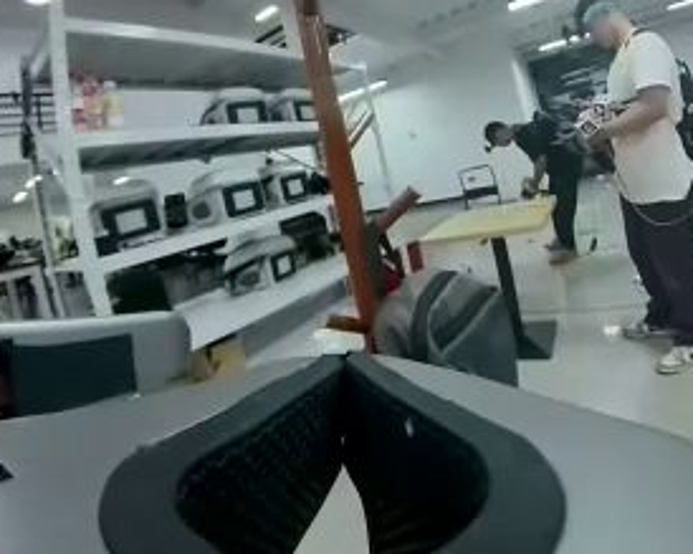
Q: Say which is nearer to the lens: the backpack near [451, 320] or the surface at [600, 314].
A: the backpack near [451, 320]
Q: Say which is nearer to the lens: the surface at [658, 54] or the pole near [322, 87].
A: the pole near [322, 87]
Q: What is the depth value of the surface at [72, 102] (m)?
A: 0.988m
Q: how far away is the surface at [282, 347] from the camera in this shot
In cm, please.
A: 240.4cm
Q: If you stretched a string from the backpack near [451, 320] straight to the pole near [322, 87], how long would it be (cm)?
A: 29.4cm
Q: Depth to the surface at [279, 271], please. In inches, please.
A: 78.2in
